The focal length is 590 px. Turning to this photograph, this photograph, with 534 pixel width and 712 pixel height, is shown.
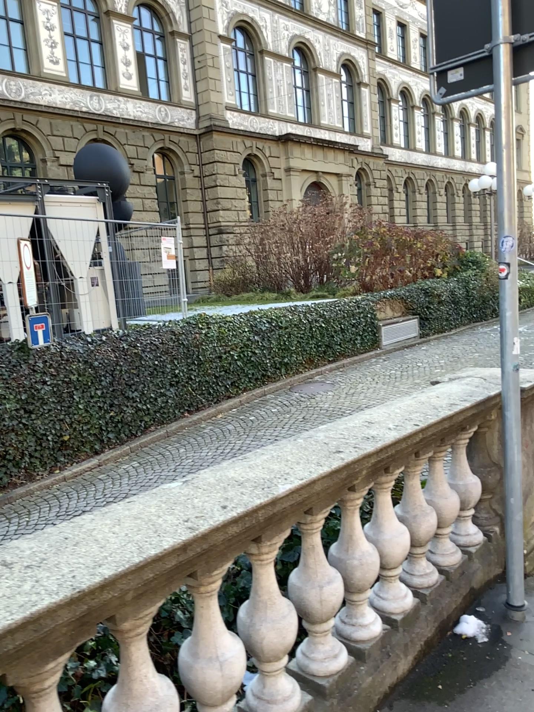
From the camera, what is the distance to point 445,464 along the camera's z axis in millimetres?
2861

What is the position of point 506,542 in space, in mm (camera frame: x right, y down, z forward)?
(1132, 914, 2766)

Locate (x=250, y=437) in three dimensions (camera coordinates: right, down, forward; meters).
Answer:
(-0.05, 0.31, 2.08)

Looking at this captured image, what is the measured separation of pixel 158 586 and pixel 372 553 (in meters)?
1.11

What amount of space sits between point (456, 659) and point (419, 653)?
0.15 metres

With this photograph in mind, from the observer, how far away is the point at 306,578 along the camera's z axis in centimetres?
202

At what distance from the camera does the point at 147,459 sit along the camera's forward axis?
190cm

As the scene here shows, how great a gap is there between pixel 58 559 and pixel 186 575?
450 mm

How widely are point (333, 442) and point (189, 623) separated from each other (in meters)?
0.81

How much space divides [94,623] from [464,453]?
2275mm

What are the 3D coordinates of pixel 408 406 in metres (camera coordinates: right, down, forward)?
(0.60, 0.24, 2.48)

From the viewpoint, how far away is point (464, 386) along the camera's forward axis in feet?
9.36

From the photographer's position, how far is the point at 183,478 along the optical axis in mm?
1688

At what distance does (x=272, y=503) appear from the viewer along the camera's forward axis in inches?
64.6

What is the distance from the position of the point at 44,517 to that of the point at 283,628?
880 mm

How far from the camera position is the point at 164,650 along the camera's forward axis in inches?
70.7

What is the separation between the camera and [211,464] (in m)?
1.80

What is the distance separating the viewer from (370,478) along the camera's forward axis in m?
2.24
